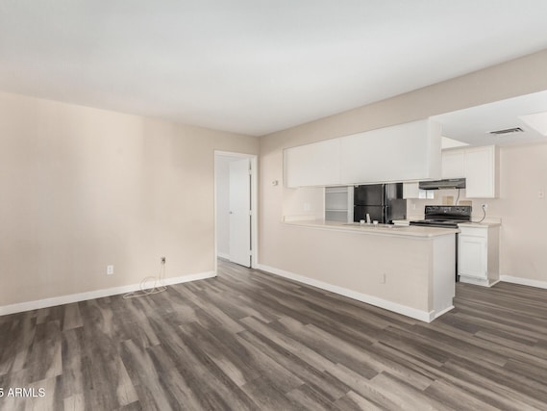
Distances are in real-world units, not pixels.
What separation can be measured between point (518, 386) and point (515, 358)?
1.45 feet

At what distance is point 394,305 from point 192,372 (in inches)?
90.0

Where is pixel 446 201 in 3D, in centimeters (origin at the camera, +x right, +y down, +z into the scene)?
(314, -7, 515)

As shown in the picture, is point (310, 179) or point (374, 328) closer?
point (374, 328)

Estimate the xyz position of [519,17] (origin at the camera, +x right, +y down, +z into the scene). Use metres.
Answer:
(1.60, -1.22, 1.83)

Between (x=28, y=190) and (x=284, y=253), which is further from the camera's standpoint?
(x=284, y=253)

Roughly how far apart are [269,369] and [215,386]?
41 cm

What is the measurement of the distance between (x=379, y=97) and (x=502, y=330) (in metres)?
2.74

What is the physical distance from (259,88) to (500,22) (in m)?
2.05

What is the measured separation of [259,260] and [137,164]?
259cm

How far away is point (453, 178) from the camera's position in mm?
4882

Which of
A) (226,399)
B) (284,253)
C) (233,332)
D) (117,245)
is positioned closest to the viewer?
(226,399)

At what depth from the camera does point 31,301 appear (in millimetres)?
3494

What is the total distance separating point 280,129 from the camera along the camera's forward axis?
16.1ft

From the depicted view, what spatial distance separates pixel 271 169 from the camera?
5208 millimetres

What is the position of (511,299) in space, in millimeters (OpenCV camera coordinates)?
(3095, 1221, 3662)

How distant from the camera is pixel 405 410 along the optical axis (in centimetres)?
174

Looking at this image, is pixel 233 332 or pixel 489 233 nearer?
pixel 233 332

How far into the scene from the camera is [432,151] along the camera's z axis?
311 centimetres

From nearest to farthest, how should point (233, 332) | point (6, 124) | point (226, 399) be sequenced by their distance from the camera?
point (226, 399) → point (233, 332) → point (6, 124)

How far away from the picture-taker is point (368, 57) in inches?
94.4

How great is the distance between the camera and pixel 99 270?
3913mm

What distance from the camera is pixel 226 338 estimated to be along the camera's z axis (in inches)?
107
